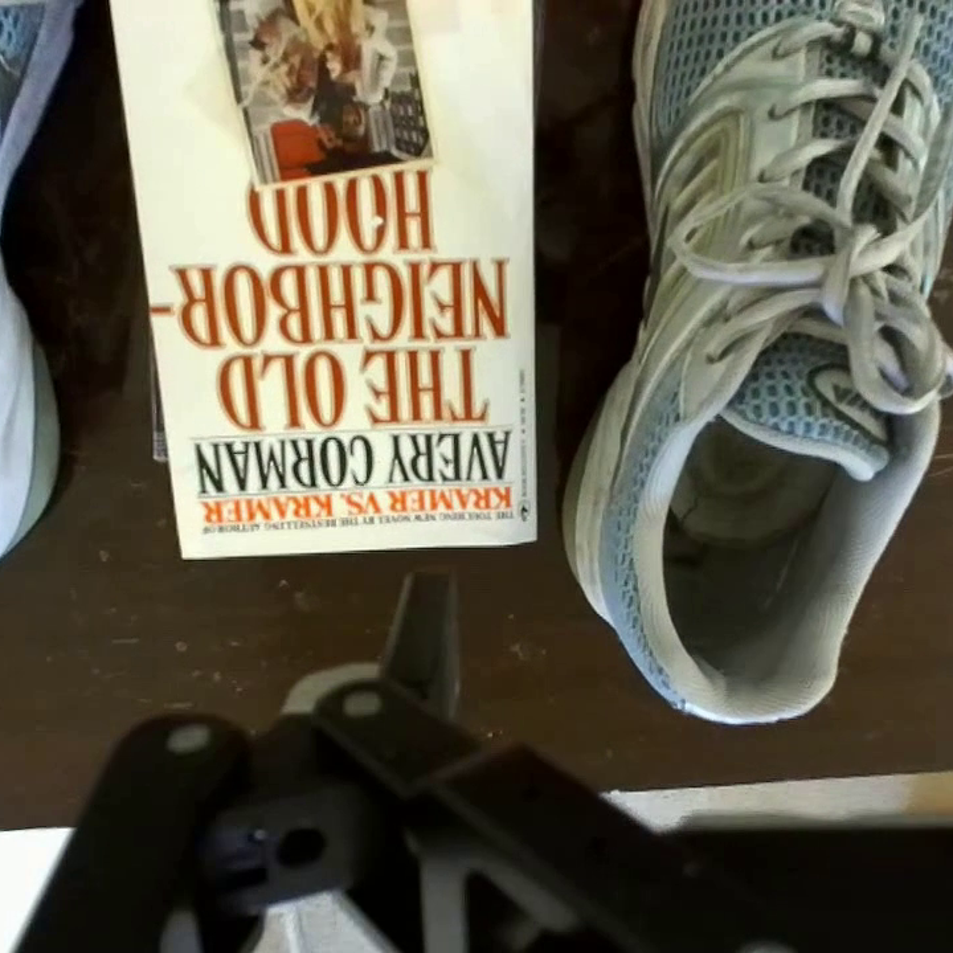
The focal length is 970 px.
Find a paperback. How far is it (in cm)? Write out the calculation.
Position in the image: (335, 331)
Opposite edges: (147, 279), (532, 278)
Apparent size = sqrt((532 - 147)^2 + (279 - 278)^2) = 385 px
Actual size ≈ 10.4 cm
Depth = focal length * actual size / apparent size = 970 * 10.4 / 385 = 26.2 cm
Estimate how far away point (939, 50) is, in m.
0.240
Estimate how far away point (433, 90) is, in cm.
25.5
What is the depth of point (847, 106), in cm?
23.4
